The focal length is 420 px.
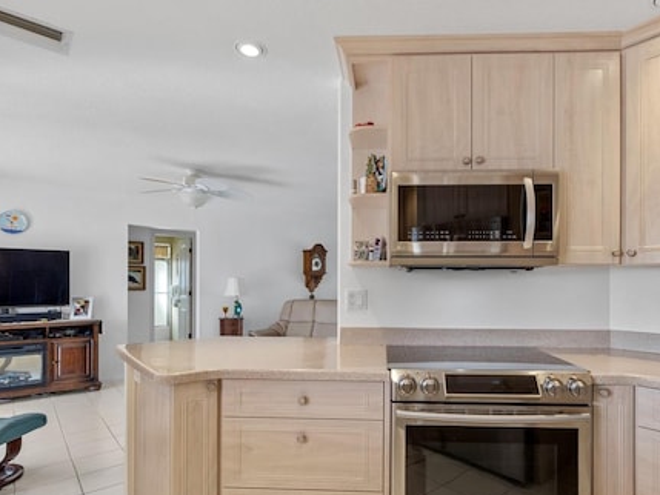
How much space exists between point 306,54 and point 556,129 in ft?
4.05

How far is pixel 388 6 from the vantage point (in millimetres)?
1757

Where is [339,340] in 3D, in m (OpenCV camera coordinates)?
(0.06, 0.51, 2.22)

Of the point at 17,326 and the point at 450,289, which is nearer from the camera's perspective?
the point at 450,289

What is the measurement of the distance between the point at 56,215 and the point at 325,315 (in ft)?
10.6

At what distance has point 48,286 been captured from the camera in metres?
4.71

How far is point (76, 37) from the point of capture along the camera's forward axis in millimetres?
2066

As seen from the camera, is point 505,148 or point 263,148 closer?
point 505,148

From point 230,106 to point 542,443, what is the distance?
2.53m

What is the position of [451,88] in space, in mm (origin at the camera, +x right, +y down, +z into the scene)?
(576, -736, 1959)

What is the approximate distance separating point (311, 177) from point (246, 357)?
3.00m

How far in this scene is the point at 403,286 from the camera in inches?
86.4

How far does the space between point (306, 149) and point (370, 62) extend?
1.64 metres

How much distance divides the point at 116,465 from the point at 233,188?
10.6 ft

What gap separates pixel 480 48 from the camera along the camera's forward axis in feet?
6.37

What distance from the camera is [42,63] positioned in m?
2.32

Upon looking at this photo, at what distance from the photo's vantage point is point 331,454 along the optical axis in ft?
5.02

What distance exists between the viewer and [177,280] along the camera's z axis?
611cm

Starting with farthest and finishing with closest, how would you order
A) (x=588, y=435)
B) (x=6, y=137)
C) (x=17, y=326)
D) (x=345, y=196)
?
(x=17, y=326) → (x=6, y=137) → (x=345, y=196) → (x=588, y=435)

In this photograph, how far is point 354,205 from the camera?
216cm

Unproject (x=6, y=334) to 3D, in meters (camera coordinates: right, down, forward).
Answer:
(-3.09, 0.86, 4.28)

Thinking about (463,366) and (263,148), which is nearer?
(463,366)

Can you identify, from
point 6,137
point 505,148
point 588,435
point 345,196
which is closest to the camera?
point 588,435
